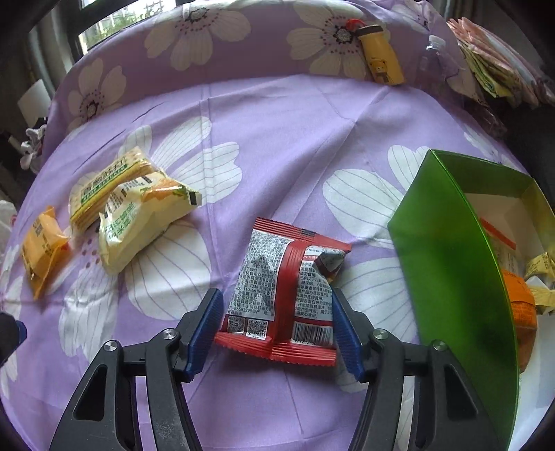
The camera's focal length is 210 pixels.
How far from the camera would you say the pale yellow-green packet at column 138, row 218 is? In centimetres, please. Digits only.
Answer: 12.4
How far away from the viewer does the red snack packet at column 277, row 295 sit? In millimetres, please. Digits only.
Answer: 104
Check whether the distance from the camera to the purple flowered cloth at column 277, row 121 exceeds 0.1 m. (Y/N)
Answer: Y
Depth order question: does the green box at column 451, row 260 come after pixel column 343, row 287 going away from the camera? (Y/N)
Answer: N
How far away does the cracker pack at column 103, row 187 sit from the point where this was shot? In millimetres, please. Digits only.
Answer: 150
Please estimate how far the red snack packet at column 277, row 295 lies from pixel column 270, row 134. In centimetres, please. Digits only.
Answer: 16.3
